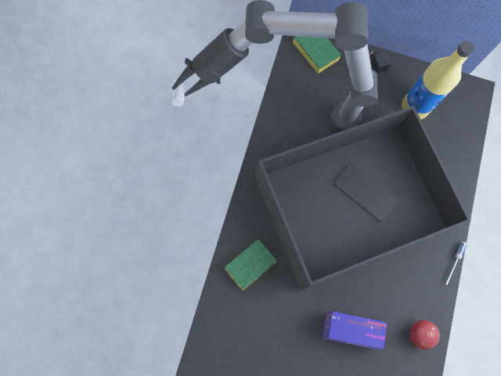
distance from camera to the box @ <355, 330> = 121 cm.
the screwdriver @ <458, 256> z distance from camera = 133 cm.
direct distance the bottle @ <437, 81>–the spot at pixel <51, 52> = 160 cm.
